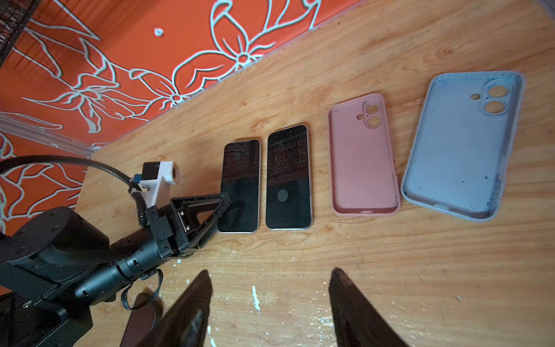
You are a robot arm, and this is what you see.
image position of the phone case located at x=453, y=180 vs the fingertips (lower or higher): higher
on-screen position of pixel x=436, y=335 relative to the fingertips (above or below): below
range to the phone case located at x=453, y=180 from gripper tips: 8.6 in
